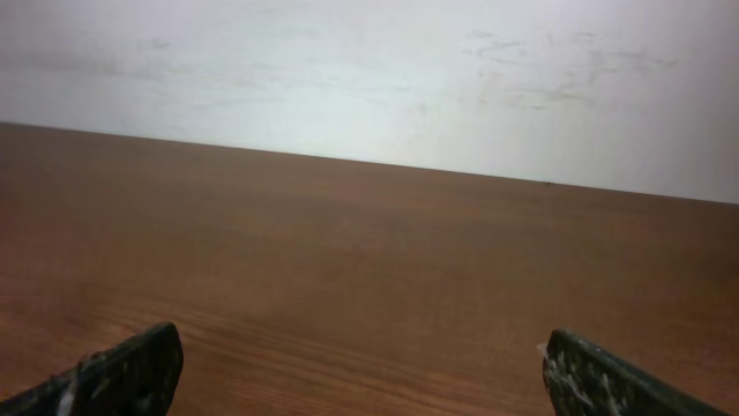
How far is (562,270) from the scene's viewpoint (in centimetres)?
39.5

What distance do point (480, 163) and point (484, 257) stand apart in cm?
23.1

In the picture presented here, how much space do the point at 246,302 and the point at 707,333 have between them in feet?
1.343

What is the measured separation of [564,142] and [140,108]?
747 mm

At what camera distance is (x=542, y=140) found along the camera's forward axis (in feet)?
1.845

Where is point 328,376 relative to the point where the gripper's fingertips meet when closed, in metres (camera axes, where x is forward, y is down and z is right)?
(0.187, 0.093, -0.028)

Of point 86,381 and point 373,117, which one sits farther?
point 373,117

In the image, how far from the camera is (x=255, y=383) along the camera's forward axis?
27.5cm

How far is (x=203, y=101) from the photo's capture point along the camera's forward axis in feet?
2.196

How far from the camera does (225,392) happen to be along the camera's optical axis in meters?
0.268

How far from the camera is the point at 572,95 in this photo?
0.524 m

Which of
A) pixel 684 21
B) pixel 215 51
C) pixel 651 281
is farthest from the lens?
pixel 215 51

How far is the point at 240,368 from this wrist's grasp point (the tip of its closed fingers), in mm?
232

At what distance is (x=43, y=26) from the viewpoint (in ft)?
2.224

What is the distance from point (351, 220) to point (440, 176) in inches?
7.64

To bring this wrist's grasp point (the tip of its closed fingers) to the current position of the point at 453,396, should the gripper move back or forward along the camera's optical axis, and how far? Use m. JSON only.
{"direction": "forward", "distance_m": 0.174}

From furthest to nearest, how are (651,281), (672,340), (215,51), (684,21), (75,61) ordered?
(75,61), (215,51), (684,21), (651,281), (672,340)

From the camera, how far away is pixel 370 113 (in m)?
0.608

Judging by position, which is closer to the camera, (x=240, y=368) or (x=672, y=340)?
(x=240, y=368)

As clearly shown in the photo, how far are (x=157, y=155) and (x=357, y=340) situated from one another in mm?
537

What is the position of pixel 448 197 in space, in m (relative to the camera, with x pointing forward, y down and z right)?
(0.540, -0.014, 0.118)

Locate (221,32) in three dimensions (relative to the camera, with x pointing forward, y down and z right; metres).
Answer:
(0.604, -0.282, -0.235)

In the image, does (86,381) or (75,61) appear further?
(75,61)

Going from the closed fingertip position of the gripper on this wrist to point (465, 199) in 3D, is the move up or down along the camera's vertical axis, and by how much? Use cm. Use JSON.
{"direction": "up", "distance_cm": 4.6}

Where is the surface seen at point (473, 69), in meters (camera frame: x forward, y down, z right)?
(0.540, -0.198, 0.156)

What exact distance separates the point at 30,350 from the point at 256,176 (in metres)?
0.347

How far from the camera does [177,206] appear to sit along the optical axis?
1.646ft
